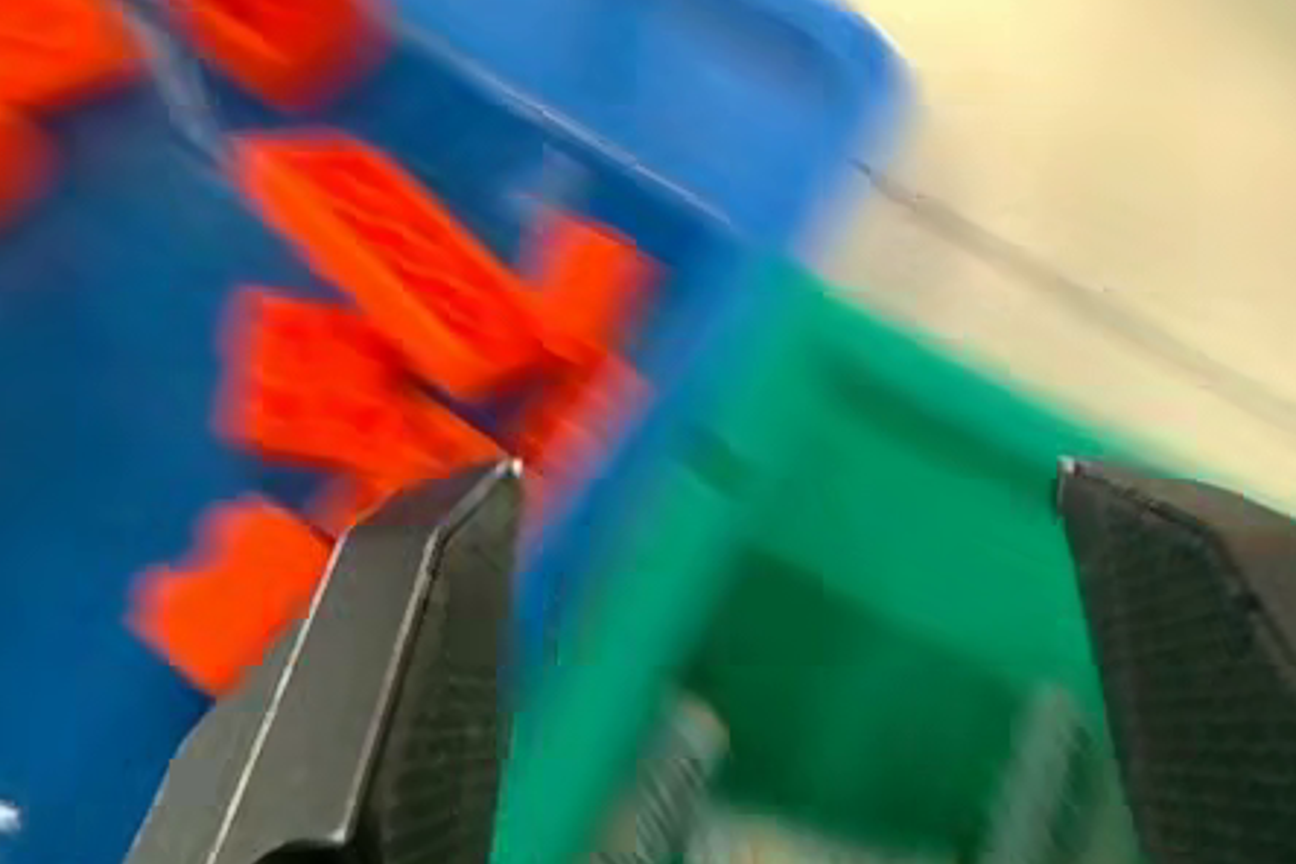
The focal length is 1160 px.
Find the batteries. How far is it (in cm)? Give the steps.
Location: (640, 833)
Endpoints: (610, 818), (675, 852)
Span in pixels = √((675 − 610)² + (852 − 818)²) = 73 px
True span ≈ 1.3 cm
Distance = focal length × true span / span in pixels = 1160 × 1.3 / 73 = 20.7 cm
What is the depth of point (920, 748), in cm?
21.3
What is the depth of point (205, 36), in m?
0.236
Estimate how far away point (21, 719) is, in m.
0.191
